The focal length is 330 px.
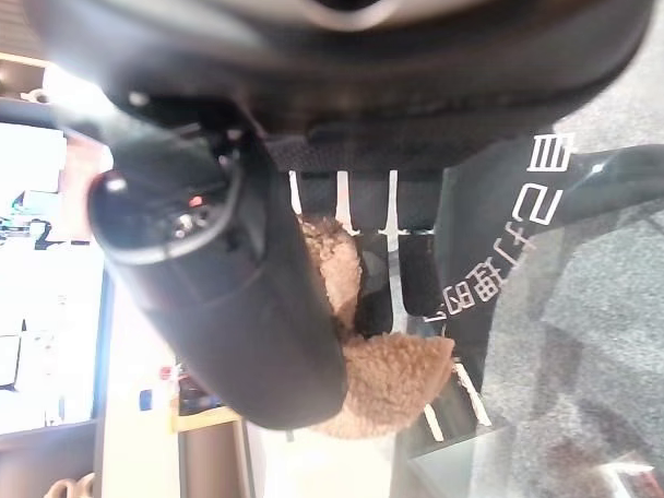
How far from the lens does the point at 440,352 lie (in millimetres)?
112

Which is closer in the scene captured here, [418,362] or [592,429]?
[418,362]

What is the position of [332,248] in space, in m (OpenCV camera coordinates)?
(0.000, 0.000, 0.103)

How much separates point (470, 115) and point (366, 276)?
65mm

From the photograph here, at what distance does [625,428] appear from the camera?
0.184 metres

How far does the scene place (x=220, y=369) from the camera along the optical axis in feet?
0.238

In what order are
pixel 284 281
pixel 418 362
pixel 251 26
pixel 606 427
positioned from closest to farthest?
pixel 251 26
pixel 284 281
pixel 418 362
pixel 606 427

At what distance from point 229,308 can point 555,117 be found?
0.070 meters

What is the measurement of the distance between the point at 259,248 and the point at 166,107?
0.090 ft

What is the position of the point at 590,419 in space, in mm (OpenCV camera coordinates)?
(162, 107, 199)

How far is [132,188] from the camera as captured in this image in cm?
5.8

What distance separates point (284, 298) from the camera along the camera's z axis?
0.228 ft

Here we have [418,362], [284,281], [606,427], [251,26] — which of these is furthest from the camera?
[606,427]

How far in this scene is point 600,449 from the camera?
0.638 feet

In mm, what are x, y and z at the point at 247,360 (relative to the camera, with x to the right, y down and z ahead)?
(-19, 25, 72)

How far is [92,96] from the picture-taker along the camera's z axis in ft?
0.166

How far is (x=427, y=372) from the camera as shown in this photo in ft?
0.349

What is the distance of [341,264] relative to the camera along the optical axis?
102mm

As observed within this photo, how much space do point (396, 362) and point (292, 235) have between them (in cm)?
6.0

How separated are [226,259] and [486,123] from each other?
0.178 ft

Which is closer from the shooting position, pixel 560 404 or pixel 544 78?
pixel 544 78
